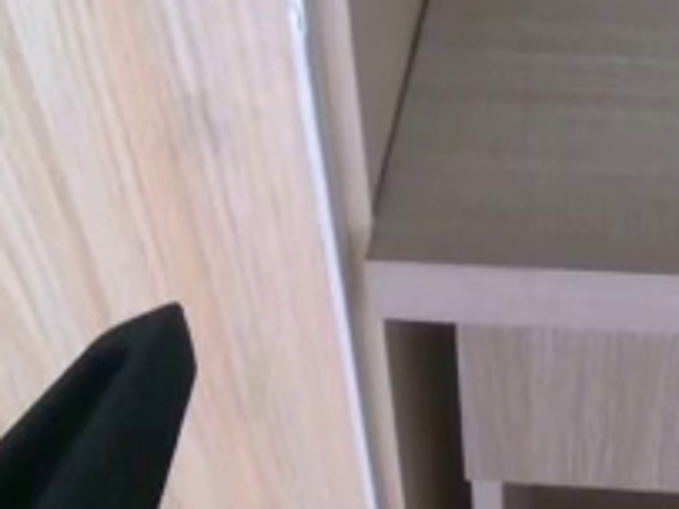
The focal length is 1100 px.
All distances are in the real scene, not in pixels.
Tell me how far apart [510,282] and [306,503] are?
0.168m

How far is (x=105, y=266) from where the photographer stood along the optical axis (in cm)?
40.5

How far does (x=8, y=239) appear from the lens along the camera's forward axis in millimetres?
403

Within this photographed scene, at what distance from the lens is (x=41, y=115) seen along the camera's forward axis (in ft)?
1.198

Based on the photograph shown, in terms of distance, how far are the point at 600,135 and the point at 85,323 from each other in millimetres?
208

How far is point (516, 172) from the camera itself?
1.354 feet

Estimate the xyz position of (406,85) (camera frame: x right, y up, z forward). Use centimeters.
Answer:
(2.9, 6.8, 45.8)

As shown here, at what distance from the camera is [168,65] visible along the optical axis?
0.345 meters

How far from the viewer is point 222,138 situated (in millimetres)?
359

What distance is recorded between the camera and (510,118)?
0.437 meters

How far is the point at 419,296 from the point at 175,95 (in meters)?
0.106

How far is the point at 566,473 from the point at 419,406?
0.072m

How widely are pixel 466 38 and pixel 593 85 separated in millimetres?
63

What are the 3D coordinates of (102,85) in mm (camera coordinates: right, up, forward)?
(-69, 50, 353)

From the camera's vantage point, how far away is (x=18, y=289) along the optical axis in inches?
16.53

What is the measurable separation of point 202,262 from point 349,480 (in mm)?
132

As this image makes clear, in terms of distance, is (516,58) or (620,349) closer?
(620,349)

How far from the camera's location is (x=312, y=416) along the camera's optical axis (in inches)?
17.54

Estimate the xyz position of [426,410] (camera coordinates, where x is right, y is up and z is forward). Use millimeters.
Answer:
(41, -71, 495)
